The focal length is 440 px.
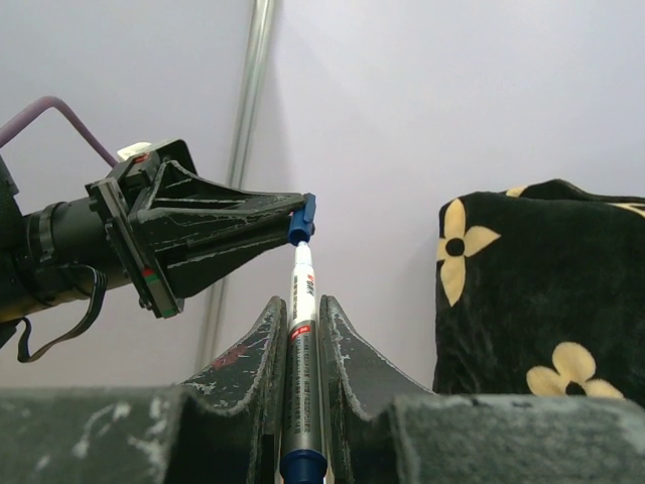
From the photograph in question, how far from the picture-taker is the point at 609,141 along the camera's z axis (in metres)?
0.66

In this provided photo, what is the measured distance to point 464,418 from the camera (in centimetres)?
3.3

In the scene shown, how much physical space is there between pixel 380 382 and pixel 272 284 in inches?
34.07

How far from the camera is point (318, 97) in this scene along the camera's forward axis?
0.89 m

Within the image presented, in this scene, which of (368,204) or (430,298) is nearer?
(430,298)

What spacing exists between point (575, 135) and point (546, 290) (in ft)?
0.99

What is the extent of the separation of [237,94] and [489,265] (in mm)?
657

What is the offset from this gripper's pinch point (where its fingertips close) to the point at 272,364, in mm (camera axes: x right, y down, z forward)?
(-5, 5, -56)

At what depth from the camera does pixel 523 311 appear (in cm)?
52.4

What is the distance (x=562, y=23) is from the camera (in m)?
0.69

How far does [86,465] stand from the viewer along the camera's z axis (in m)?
0.03

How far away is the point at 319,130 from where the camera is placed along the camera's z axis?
889 mm

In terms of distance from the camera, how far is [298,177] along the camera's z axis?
2.978ft

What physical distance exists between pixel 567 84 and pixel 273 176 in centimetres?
56.4

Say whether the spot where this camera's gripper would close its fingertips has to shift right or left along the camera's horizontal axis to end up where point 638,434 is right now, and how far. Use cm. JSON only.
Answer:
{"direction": "right", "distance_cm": 2.9}

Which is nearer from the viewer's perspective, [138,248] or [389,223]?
[138,248]

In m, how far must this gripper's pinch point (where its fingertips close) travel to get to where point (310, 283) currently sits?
0.01

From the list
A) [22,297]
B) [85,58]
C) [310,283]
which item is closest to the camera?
[310,283]

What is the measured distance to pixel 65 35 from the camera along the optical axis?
24.75 inches

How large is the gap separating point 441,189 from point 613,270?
0.33 m

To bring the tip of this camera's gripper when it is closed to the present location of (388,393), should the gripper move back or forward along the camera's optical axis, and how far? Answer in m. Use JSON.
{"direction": "back", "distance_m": 0.076}

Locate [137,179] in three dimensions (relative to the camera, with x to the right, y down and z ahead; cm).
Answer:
(-10.6, -3.5, 24.8)

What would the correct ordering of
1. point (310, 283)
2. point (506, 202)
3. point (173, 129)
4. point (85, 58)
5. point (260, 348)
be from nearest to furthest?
point (260, 348), point (310, 283), point (506, 202), point (85, 58), point (173, 129)

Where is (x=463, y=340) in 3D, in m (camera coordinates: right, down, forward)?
(0.195, 0.136, 0.604)

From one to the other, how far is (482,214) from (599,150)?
216 mm

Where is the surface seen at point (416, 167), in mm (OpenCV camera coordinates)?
(170, -134, 792)

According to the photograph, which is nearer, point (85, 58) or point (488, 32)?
point (85, 58)
